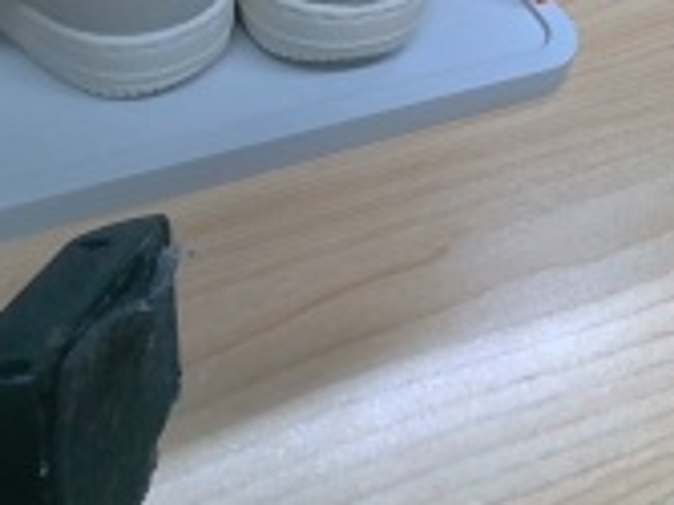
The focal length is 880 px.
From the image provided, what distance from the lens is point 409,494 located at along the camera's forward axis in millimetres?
201

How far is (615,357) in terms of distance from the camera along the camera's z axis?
231 mm

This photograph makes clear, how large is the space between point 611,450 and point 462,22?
0.483ft

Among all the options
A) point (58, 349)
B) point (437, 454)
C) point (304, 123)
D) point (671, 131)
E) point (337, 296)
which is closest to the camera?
point (58, 349)

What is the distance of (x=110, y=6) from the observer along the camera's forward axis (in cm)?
22.5

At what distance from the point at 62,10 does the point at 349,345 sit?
114 millimetres

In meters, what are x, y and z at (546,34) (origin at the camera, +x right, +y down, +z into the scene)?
(0.071, -0.073, 0.290)

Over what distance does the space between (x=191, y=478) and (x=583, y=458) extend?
0.094 meters

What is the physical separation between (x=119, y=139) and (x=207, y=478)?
0.320 ft

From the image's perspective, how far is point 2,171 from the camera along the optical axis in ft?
0.753

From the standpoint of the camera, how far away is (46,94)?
0.248m

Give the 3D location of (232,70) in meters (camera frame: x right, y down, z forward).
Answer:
(-0.031, -0.055, 0.262)

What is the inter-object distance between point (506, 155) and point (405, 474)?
11.1 cm

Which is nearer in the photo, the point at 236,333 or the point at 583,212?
the point at 236,333

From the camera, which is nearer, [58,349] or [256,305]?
[58,349]

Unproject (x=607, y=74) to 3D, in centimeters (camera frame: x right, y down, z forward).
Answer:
(9.4, -6.2, 29.9)

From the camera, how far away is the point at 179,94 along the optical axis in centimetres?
25.4

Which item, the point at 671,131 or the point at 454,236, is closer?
the point at 454,236

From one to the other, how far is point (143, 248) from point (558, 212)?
0.191 meters

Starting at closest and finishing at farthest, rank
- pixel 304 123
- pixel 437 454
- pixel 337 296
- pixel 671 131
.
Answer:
1. pixel 437 454
2. pixel 337 296
3. pixel 304 123
4. pixel 671 131

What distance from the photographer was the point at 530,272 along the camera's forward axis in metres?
0.244

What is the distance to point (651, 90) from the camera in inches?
11.71

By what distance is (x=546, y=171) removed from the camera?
268mm
